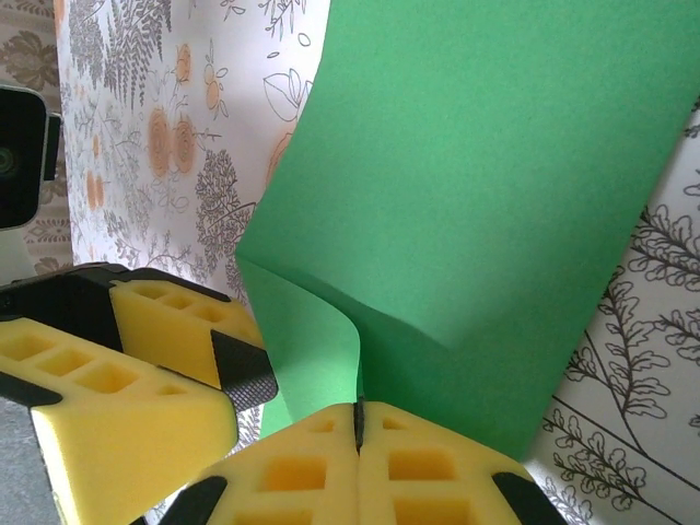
Along the tool axis, the green sheet at column 477, row 153 sits beyond the tool tip by 2.1 cm.
Horizontally, the green sheet at column 477, row 153 is offset from the gripper to the right.
